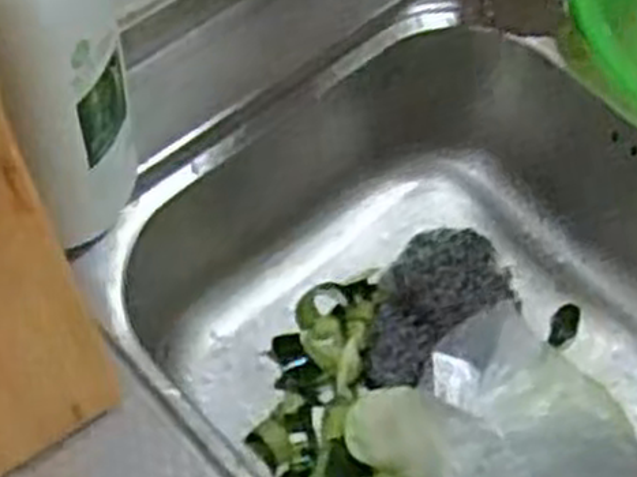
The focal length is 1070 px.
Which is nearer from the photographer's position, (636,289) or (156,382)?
(156,382)

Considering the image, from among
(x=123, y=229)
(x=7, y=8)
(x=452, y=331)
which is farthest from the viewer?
(x=452, y=331)

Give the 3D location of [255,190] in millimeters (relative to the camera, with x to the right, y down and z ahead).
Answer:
(-47, -36, 800)

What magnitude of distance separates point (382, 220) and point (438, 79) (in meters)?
0.119

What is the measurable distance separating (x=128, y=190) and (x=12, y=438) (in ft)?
0.536

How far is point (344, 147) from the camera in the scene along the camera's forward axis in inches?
32.81

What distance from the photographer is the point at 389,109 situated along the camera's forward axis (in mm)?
838

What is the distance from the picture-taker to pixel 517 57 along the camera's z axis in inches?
31.82

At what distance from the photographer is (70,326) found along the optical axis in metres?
0.539

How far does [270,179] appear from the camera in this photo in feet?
2.644

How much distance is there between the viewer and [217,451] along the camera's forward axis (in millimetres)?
598

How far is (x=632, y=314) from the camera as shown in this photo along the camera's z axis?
819 millimetres

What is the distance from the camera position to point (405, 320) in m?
0.797

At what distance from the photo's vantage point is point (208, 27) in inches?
27.46

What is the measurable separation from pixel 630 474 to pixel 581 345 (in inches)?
5.07

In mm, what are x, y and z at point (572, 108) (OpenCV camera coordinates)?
(192, -98, 804)

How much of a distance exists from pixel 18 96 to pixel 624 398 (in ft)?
1.654

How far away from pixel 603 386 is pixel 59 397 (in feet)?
1.390

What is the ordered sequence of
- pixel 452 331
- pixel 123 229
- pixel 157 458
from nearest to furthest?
pixel 157 458
pixel 123 229
pixel 452 331

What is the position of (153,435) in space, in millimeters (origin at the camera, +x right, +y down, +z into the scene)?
(-89, 106, 587)

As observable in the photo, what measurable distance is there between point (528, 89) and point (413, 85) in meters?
0.088

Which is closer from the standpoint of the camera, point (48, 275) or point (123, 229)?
point (48, 275)

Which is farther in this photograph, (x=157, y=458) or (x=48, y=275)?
(x=157, y=458)
